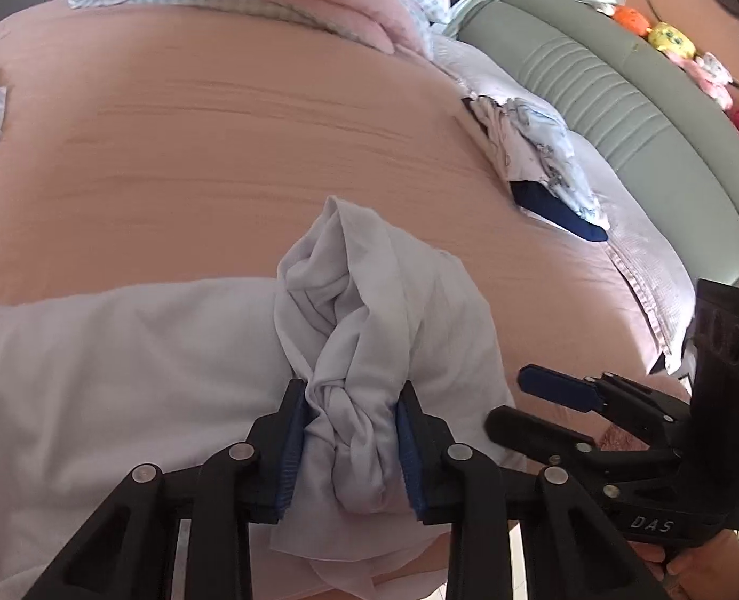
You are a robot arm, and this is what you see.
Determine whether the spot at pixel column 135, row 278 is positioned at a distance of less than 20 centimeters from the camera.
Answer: Yes
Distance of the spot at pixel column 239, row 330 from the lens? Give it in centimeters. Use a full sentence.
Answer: In this image, the depth of the spot at pixel column 239, row 330 is roughly 12.7 centimeters.
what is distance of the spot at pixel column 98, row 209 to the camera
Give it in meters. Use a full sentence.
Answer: In camera coordinates, the spot at pixel column 98, row 209 has a depth of 0.139 meters.
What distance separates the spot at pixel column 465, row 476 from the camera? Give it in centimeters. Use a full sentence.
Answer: The spot at pixel column 465, row 476 lies at roughly 6.8 centimeters from the camera.
